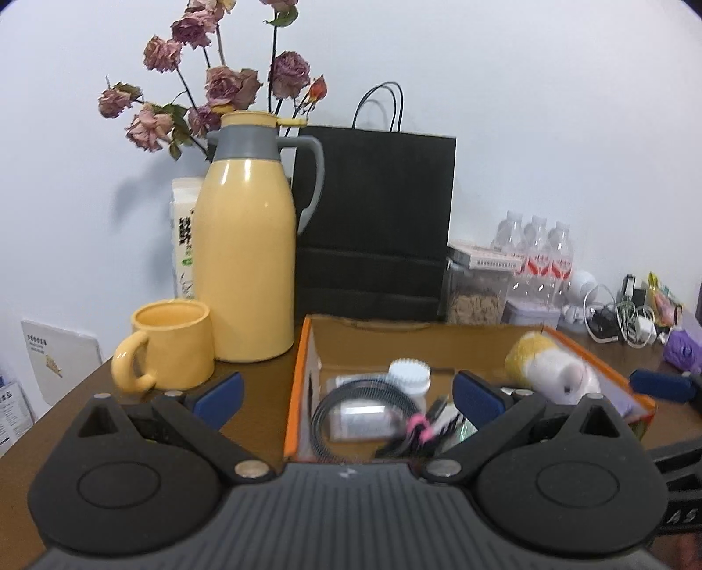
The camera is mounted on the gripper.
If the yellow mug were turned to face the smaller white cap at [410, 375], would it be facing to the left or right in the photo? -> right
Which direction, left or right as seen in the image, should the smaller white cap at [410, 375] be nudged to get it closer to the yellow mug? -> left
